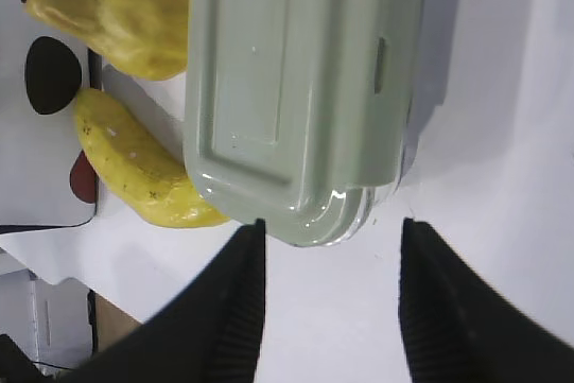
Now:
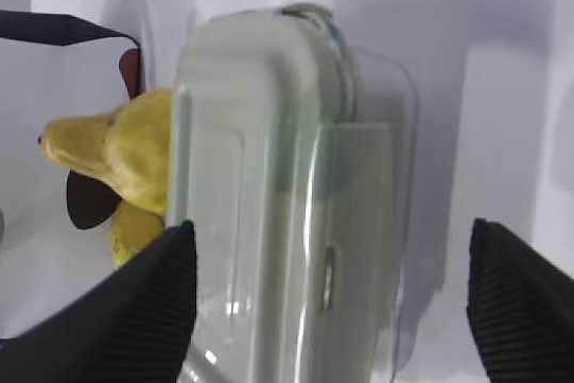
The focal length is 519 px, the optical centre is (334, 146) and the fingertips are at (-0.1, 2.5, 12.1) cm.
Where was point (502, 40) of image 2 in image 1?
out of view
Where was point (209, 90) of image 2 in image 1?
out of view
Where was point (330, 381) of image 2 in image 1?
[377, 151]
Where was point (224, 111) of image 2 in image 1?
out of view
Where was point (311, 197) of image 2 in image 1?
out of view
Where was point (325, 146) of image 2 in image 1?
out of view
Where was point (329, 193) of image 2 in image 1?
out of view
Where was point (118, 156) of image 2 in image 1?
[112, 16]
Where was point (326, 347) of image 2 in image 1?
[376, 122]
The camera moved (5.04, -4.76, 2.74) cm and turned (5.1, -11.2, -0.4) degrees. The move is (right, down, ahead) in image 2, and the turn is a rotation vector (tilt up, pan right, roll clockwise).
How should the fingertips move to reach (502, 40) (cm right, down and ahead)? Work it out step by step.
Match in image 1: out of view, so can't triangulate
Depth ≈ 15.7 cm
Right of the camera = (x − centre x) × depth ÷ focal length = (502 − 334) × 15.7 ÷ 519 = 5.1 cm
Down from the camera = (y − centre y) × depth ÷ focal length = (40 − 146) × 15.7 ÷ 519 = -3.2 cm
Offset = (right, down, depth) − fingertips = (5.1, -3.2, 15.7) − (-0.1, 2.5, 12.1) = (5.2, -5.7, 3.6) cm
Between the fingers? no
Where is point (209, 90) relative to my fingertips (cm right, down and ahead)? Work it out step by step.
Match in image 1: out of view, so can't triangulate
Depth ≈ 17.7 cm
Right of the camera = (x − centre x) × depth ÷ focal length = (209 − 334) × 17.7 ÷ 519 = -4.3 cm
Down from the camera = (y − centre y) × depth ÷ focal length = (90 − 146) × 17.7 ÷ 519 = -1.9 cm
Offset = (right, down, depth) − fingertips = (-4.3, -1.9, 17.7) − (-0.1, 2.5, 12.1) = (-4.2, -4.4, 5.6) cm
Between the fingers? no
